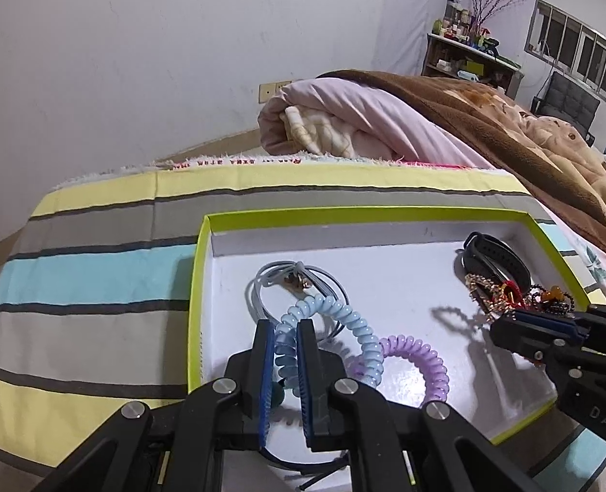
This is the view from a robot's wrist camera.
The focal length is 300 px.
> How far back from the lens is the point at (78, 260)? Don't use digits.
Seven inches
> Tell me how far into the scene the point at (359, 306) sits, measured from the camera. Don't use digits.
Seven inches
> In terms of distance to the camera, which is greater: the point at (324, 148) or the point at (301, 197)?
The point at (324, 148)
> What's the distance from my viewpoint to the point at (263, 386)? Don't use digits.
Three inches
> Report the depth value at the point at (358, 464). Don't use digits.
Two inches
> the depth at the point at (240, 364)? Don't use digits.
Four inches
